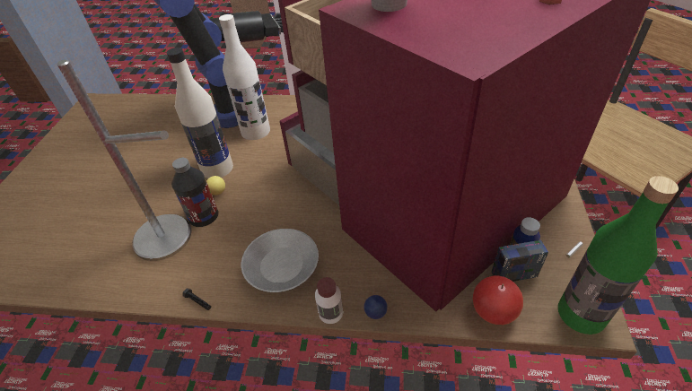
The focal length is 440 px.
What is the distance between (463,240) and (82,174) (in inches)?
36.22

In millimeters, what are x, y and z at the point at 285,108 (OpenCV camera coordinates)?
(-165, -237, 1203)

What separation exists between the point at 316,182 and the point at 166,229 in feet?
1.060

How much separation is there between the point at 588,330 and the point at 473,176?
366 mm

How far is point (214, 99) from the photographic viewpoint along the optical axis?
1.120 metres

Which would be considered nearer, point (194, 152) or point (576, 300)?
point (576, 300)

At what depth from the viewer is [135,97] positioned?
1292 millimetres

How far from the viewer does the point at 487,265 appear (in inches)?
31.45

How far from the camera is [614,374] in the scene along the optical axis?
153.6cm

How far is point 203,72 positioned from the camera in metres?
1.050

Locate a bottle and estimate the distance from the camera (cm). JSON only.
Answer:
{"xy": [616, 261], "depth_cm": 58.4}

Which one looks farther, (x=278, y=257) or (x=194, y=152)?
(x=194, y=152)

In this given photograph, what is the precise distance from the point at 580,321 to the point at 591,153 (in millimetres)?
1156

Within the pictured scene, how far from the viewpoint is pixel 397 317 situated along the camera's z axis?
75.1 cm

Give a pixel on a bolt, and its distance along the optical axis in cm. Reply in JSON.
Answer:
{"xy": [196, 299], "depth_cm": 78.7}

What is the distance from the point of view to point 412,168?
59.0cm

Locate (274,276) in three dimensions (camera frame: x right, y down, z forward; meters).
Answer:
(-0.134, 0.151, 0.819)

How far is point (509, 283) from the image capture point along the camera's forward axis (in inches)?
27.70
